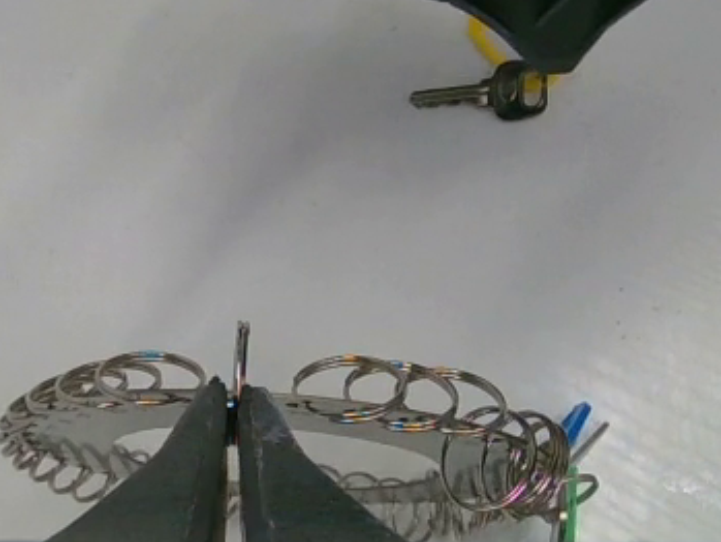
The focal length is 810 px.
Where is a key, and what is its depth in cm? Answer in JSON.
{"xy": [515, 89], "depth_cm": 31.0}
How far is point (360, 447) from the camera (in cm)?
28.7
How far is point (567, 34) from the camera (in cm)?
25.8
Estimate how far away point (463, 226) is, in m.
0.307
